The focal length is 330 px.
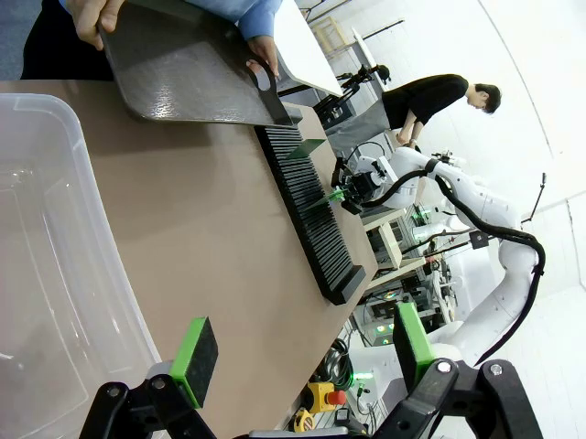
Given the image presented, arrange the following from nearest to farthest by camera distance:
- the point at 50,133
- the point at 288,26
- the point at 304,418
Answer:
the point at 50,133 < the point at 304,418 < the point at 288,26

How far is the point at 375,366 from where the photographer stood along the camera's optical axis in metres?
0.94

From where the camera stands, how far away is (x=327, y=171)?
981 millimetres

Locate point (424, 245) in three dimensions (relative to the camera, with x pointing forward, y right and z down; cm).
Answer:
(294.2, 123.1, 19.8)

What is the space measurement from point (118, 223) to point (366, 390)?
0.91 metres

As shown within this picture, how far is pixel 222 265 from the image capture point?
0.50 metres

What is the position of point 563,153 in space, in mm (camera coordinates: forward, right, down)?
(2867, 3137, -826)

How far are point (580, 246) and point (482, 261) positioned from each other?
1.74m

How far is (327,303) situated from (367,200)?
31.3 cm

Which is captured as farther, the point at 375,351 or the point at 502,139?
the point at 502,139

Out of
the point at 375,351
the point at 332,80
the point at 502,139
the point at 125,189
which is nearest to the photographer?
the point at 125,189

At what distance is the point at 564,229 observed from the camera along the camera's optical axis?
9.984ft

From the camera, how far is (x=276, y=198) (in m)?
0.70

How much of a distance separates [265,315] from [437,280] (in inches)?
101.79

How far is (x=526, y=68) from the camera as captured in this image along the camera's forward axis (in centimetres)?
283.2

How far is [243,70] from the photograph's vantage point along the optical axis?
0.62 m

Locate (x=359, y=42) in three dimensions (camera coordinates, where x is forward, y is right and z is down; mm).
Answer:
(3184, 722, -1975)

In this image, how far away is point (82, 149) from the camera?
246mm

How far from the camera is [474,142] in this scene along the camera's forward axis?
130.92 inches

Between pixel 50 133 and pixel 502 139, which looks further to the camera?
pixel 502 139

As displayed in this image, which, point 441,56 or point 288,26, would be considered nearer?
point 288,26

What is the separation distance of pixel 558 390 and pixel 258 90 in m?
3.50

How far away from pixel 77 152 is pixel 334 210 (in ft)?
2.46
